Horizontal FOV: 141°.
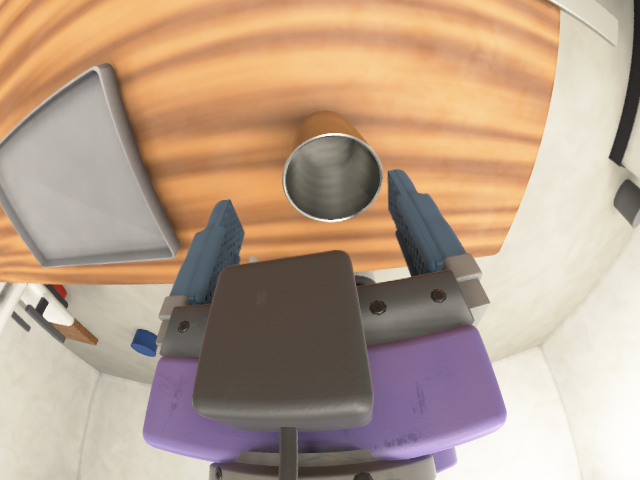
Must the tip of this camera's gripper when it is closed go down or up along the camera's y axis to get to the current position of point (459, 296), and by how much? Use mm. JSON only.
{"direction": "down", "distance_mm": 39}

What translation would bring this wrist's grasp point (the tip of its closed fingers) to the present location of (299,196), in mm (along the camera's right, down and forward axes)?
(-9, -9, 31)

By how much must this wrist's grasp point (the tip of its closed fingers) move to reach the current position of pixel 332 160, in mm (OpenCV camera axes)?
(17, -51, 77)

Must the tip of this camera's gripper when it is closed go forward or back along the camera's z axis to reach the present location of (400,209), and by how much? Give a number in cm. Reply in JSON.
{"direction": "back", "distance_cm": 3.8}

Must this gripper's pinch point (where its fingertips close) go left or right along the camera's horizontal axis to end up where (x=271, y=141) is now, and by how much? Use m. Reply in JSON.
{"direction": "left", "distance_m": 0.039}

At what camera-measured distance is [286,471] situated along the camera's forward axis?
3.1 cm

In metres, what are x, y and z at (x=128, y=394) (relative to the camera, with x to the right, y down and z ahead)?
(-3.558, 2.871, 3.280)

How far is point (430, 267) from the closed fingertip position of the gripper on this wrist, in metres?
0.09

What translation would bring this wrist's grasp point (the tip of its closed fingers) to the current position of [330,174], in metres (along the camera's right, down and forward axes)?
(0.015, -0.036, 0.072)

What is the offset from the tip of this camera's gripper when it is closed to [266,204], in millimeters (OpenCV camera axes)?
(-52, -15, 117)

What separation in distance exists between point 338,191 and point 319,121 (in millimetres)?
60

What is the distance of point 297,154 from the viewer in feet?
0.72

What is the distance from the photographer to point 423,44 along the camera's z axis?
0.547 ft

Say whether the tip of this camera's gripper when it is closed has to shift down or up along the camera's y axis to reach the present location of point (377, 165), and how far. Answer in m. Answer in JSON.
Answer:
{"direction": "up", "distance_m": 0.026}

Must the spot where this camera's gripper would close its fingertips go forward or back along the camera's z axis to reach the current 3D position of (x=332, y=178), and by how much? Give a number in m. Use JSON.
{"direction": "forward", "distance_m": 0.067}

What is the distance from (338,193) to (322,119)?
6.0 cm

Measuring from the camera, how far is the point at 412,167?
0.821 feet

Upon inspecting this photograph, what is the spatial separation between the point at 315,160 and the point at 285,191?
8.1 cm

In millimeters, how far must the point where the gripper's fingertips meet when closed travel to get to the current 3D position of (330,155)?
93

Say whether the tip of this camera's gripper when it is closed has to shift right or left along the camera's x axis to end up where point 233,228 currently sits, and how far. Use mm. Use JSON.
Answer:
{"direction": "left", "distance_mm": 46}
